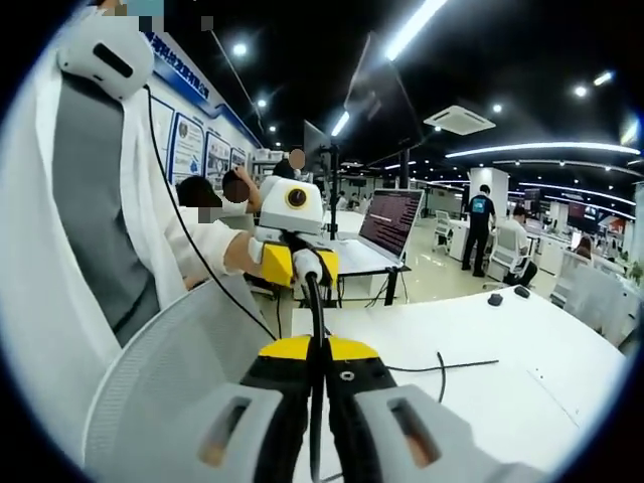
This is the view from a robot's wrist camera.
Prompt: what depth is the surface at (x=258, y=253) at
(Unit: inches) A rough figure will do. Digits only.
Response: 8

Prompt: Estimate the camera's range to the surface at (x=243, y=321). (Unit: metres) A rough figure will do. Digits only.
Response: 0.33

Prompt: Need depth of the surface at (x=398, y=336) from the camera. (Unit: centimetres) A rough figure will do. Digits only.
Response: 51

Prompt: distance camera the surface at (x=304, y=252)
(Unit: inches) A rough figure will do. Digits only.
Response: 6

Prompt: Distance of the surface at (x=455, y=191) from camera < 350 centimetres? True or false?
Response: False.

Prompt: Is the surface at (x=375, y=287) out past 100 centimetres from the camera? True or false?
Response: True.

